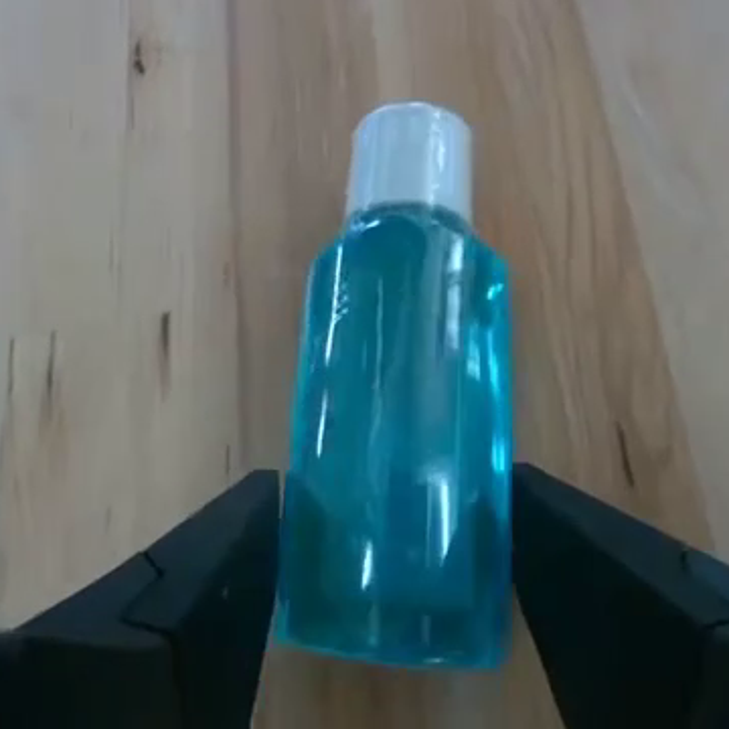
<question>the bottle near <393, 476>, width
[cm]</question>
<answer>3.2 cm</answer>
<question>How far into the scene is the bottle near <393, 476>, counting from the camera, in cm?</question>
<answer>8.9 cm</answer>
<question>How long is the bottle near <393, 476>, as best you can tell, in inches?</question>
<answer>3.3 in</answer>
